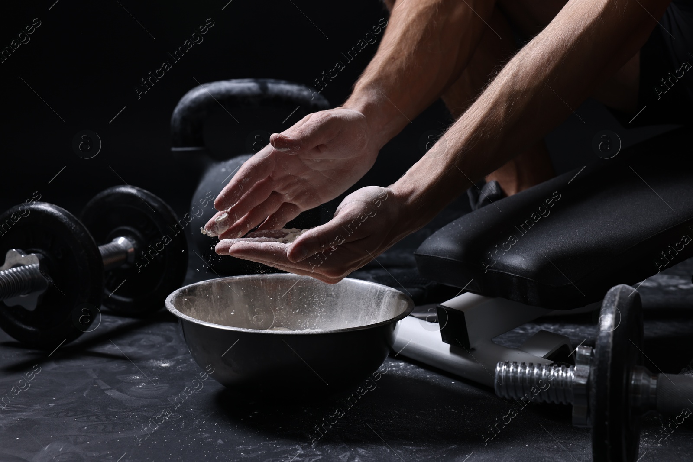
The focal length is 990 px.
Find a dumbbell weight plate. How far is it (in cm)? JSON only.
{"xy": [148, 242], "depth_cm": 129.8}
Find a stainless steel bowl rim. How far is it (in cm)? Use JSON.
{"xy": [283, 333], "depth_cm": 91.8}
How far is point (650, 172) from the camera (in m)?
1.108
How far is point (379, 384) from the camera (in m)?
1.065
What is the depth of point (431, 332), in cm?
111.5
